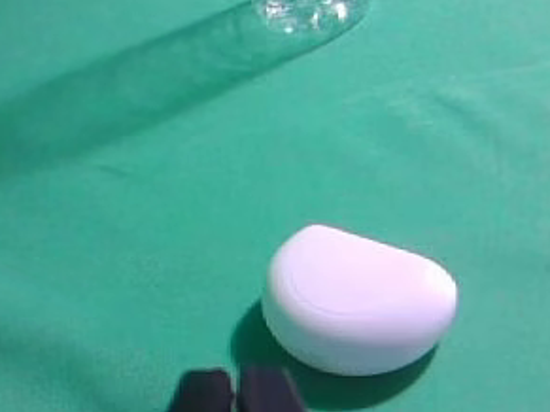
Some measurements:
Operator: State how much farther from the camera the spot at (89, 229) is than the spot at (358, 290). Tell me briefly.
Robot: About 8.2 centimetres.
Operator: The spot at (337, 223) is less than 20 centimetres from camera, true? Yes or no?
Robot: No
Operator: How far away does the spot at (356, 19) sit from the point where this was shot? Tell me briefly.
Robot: Close to 42.6 centimetres.
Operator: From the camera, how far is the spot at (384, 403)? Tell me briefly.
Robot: Close to 28.2 centimetres.
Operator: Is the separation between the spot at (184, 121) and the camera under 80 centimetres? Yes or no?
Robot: Yes
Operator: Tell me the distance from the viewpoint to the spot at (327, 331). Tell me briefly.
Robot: 27.3 centimetres.
